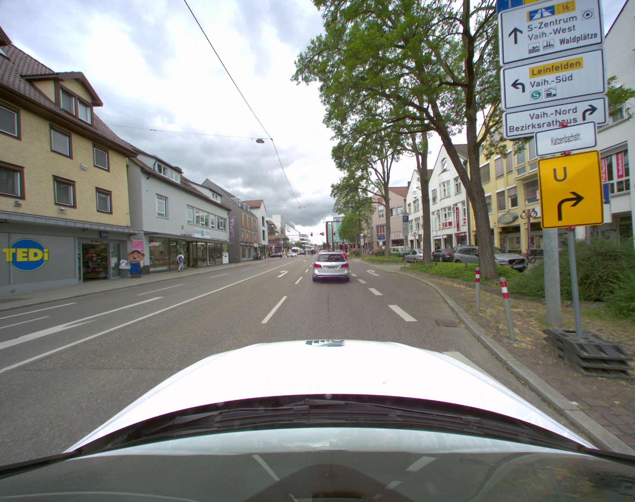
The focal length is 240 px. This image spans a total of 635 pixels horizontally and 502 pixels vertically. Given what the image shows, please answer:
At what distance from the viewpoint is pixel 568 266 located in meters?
5.88

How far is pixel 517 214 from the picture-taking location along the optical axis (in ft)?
71.1

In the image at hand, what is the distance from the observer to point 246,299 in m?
7.47

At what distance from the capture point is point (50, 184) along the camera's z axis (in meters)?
12.1

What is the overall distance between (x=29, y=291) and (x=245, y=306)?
40.0 feet

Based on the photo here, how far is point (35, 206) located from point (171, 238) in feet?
32.8

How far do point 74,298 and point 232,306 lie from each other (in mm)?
8316

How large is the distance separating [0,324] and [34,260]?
815 cm

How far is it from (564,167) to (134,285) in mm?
16834

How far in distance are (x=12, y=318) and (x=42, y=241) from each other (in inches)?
303

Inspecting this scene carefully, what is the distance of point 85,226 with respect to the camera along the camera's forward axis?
42.2ft

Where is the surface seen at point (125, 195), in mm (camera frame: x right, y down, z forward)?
(-13836, -3728, 16720)

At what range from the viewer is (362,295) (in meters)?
7.98

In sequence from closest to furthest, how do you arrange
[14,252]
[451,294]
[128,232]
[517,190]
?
1. [451,294]
2. [14,252]
3. [128,232]
4. [517,190]

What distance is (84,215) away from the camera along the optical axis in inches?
544

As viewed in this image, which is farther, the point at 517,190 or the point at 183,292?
the point at 517,190

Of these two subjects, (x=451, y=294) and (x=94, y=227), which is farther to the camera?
(x=94, y=227)

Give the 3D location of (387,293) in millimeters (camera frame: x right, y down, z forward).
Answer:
(2295, 1506, 8314)

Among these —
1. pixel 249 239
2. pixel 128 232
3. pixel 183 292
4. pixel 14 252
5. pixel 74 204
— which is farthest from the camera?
pixel 249 239

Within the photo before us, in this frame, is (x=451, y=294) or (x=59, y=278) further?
(x=59, y=278)

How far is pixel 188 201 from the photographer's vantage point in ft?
80.9

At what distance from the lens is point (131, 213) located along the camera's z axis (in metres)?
18.1

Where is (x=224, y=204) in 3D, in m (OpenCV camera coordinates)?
(-15.97, -7.27, 38.98)
